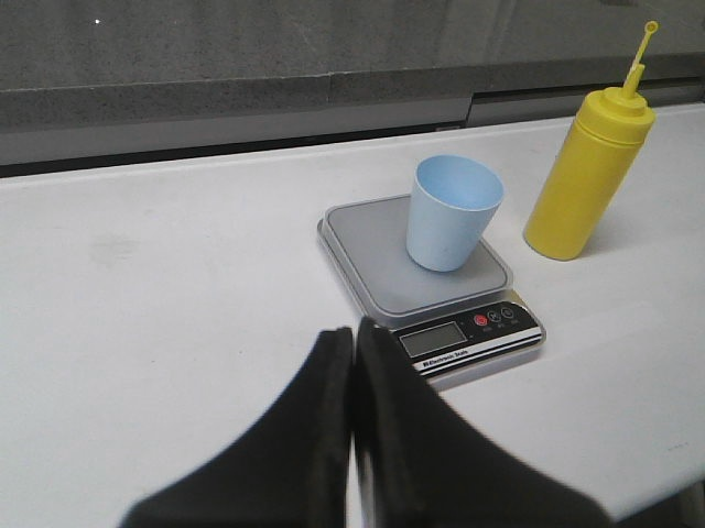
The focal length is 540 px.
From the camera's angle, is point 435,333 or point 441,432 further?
point 435,333

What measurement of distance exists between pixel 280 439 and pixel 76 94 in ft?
1.761

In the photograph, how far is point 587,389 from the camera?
45.3 centimetres

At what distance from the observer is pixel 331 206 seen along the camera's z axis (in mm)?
588

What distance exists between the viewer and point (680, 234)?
0.634 metres

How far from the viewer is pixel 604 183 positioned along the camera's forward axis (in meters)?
0.505

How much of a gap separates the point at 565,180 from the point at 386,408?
488mm

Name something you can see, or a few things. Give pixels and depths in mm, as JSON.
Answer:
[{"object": "cup", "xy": [451, 212], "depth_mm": 420}, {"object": "bottle", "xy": [584, 175], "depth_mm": 505}, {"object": "scale", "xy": [432, 276], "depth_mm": 477}]

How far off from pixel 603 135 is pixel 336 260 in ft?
0.854

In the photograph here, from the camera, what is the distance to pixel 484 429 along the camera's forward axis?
1.352ft

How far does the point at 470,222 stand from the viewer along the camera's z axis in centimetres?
42.9

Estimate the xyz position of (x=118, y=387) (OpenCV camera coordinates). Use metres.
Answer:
(-0.172, 0.109, 0.399)

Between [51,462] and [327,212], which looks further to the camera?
[327,212]

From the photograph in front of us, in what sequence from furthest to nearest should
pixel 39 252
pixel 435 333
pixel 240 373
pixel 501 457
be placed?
pixel 39 252, pixel 435 333, pixel 240 373, pixel 501 457

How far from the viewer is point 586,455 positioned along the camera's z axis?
407 mm

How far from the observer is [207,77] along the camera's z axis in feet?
1.845

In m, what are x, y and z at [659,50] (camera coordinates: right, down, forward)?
(0.455, -0.283, 0.811)

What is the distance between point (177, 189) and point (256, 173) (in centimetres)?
8.8
